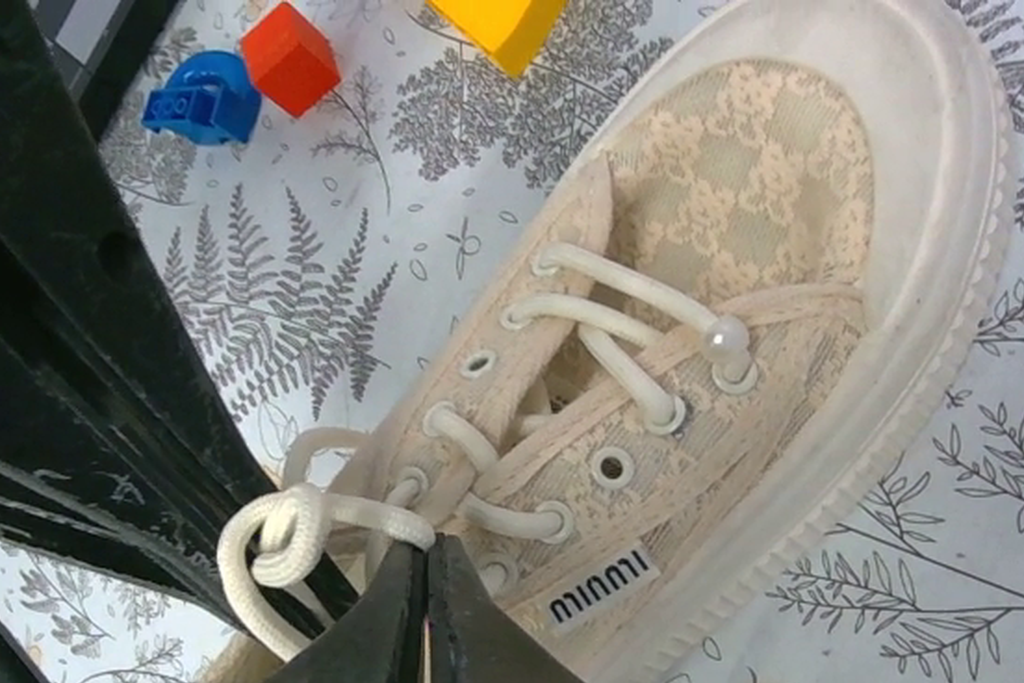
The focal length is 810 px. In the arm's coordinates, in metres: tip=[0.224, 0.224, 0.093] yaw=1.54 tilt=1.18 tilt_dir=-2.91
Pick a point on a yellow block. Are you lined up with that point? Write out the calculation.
Yellow block: at (498, 38)
Going straight down, the gripper lands at: (602, 582)
Offset right in the picture ≈ -0.017 m
Offset up in the picture ≈ 0.171 m
Picture right, in the arm's axes = (cos(yaw), sin(yaw)) = (cos(1.54), sin(1.54)) = (0.031, 1.000)
Picture up, in the arm's axes = (-sin(yaw), cos(yaw)) = (-1.000, 0.031)
Move = offset right × picture right + offset up × picture up = -0.017 × (0.031, 1.000) + 0.171 × (-1.000, 0.031) = (-0.172, -0.012) m
Target = tip + move = (0.224, 0.224) + (-0.172, -0.012) = (0.052, 0.212) m
Length of the move = √((-0.172)² + (-0.012)²) = 0.172 m
Lined up (within 0.02 m)? 0.172 ≥ 0.02, so no
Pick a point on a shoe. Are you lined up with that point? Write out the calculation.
Shoe: at (678, 388)
Going straight down, the gripper lands at: (602, 582)
Offset right in the picture ≈ 0.039 m
Offset up in the picture ≈ 0.033 m
Picture right, in the arm's axes = (cos(yaw), sin(yaw)) = (cos(1.54), sin(1.54)) = (0.031, 1.000)
Picture up, in the arm's axes = (-sin(yaw), cos(yaw)) = (-1.000, 0.031)
Move = offset right × picture right + offset up × picture up = 0.039 × (0.031, 1.000) + 0.033 × (-1.000, 0.031) = (-0.032, 0.040) m
Target = tip + move = (0.224, 0.224) + (-0.032, 0.040) = (0.192, 0.264) m
Length of the move = √((-0.032)² + 0.040²) = 0.051 m
Lined up (within 0.02 m)? 0.051 ≥ 0.02, so no
